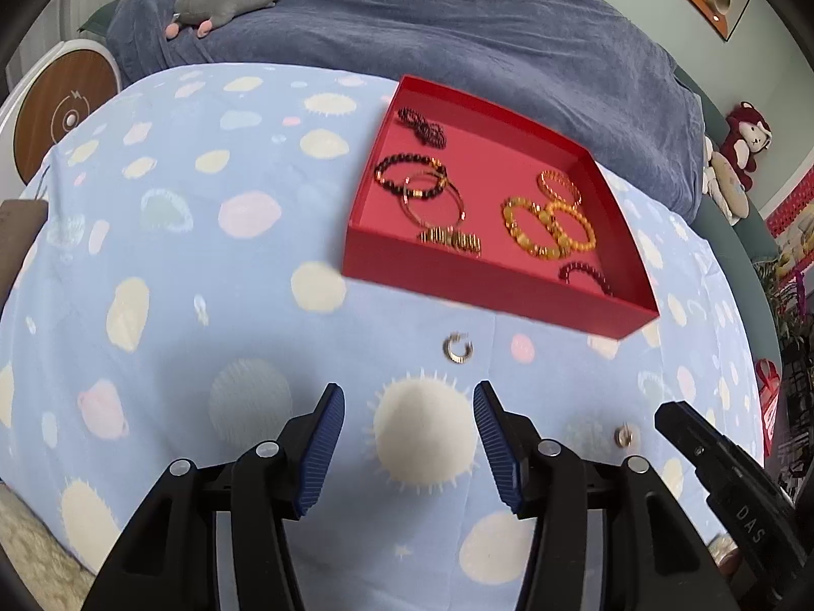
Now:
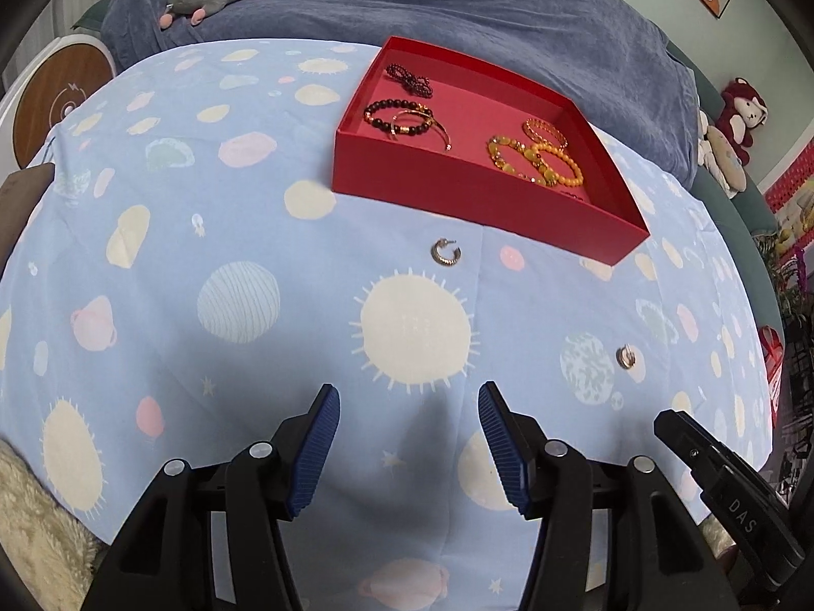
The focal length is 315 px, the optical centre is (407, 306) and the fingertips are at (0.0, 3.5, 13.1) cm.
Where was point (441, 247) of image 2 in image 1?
[454, 343]
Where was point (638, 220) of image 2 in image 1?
[648, 298]
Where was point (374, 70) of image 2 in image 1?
[386, 122]
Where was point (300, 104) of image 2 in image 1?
[306, 156]
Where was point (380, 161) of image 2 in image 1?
[395, 257]
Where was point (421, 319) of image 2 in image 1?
[431, 423]
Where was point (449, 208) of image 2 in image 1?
[461, 296]
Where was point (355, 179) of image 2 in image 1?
[367, 268]
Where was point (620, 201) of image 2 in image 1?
[632, 274]
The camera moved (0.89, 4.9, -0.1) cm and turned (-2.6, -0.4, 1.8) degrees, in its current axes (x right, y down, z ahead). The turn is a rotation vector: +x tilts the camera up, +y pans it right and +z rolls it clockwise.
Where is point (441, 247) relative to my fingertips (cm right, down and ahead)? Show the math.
In image 1: (454, 343)
Lens distortion: small
With the camera's turn undone = (454, 343) rotated by (2.6, 0.4, -1.8) degrees = (457, 327)
Shift in y = 327 - 247 = 80 px
Pixels from centre = 327 - 306 = 21 px
Depth = (focal length · move down - pixels from centre · move ahead) / shift = (315 · 4.9 - 21 · (-0.1)) / 80 = (1543.5 - (-2.1)) / 80 = 1545.6 / 80 = 19.3 cm
Right of the camera = (x - centre x) · depth / focal length = (441 - 407) · 19.3 / 315 = 2.1 cm
Down from the camera = (y - centre y) · depth / focal length = (247 - 306) · 19.3 / 315 = -3.6 cm
From the fingertips = (right, down, depth) - fingertips = (2.1, -3.6, 19.3) - (0.0, 3.5, 13.1) = (2.1, -7.1, 6.2) cm
Between the fingers? no
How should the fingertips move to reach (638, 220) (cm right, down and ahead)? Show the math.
In image 1: (648, 298)
Lens distortion: too large to triangulate
Estimated depth ≈ 20.3 cm
Right of the camera ≈ 19.3 cm
Down from the camera ≈ -7.1 cm
From the fingertips = (right, down, depth) - fingertips = (19.3, -7.1, 20.3) - (0.0, 3.5, 13.1) = (19.3, -10.6, 7.2) cm
Between the fingers? no
